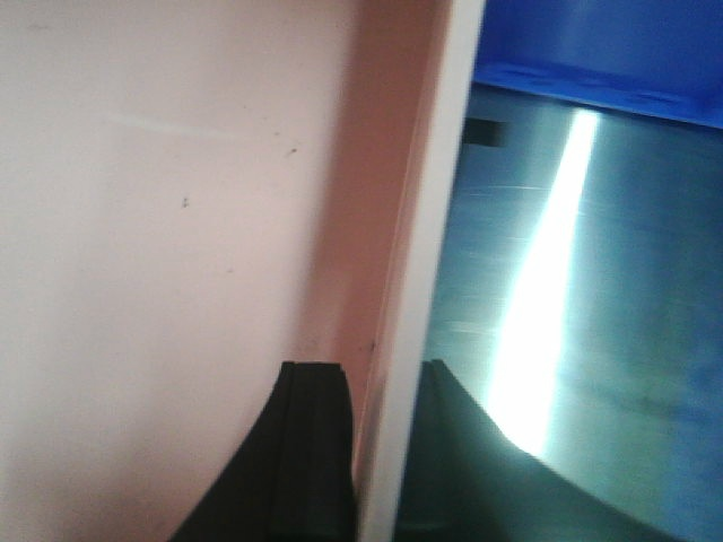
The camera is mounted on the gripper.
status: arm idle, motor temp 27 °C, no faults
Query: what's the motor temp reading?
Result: 27 °C
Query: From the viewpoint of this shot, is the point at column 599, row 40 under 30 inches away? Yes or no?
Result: Yes
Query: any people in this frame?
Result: No, there's nobody in view.
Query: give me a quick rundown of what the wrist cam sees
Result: A pale pink surface with a raised rim fills the left side, marked with a few dark specks. To the right of the rim is a blurry blue-green surface with a bright streak of glare, and something bright blue sits in the top right corner. Two dark gripper fingers reach in from the bottom on either side of the rim.
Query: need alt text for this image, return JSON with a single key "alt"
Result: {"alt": "Close-up of dark gripper fingers on either side of a pale pink rim, with a shiny blue-green surface to the right"}
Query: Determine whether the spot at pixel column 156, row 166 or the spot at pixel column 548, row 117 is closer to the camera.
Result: The spot at pixel column 156, row 166
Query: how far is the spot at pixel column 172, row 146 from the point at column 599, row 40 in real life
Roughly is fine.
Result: 10 inches
